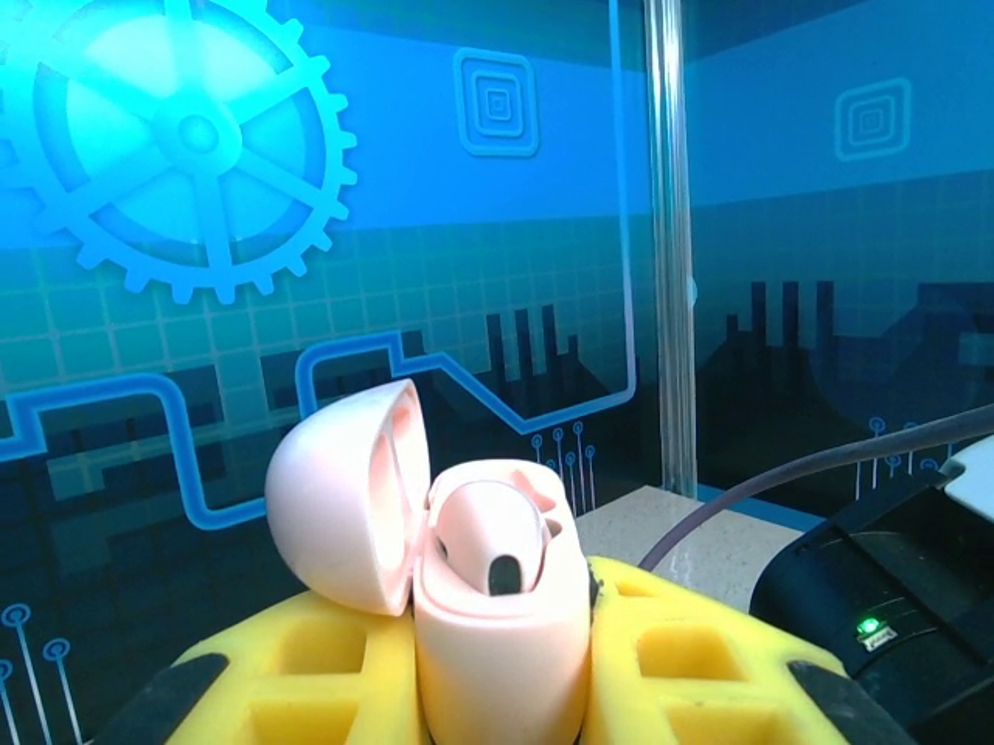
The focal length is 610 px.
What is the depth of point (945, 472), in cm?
15.6
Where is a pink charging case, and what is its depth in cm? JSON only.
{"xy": [497, 620], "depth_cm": 6.0}
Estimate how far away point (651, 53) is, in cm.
81.6
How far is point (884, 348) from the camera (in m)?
0.686
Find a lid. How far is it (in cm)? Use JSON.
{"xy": [350, 497], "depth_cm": 6.2}
